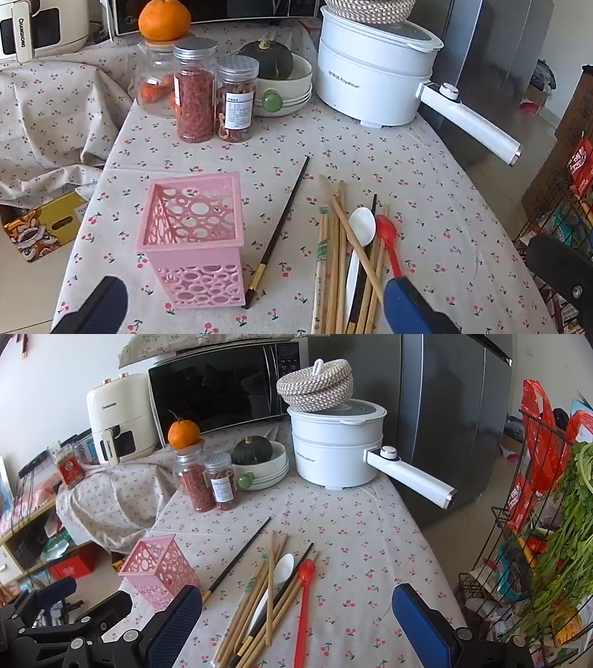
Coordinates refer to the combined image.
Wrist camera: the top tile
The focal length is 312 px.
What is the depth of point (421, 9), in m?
0.545
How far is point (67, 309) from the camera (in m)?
0.252
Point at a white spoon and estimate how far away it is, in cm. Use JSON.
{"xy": [362, 226], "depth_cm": 34.8}
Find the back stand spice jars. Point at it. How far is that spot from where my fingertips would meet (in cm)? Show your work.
Where the fingertips would meet: pixel (253, 274), depth ≈ 13.1 cm
Back stand spice jars: pixel (195, 92), depth ≈ 39.8 cm
Forward = object depth − fingertip depth = 39.8 − 13.1 = 26.7 cm
Right of the fingertips ≈ -7.9 cm
Down from the fingertips ≈ -16.9 cm
Distance = √(forward² + right² + down²) = √(26.7² + (-7.9)² + (-16.9)²) = 32.6 cm
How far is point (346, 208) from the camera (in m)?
0.384
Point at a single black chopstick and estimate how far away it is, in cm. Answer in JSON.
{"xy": [275, 236], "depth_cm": 33.9}
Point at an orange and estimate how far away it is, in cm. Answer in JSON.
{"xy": [164, 19], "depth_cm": 40.0}
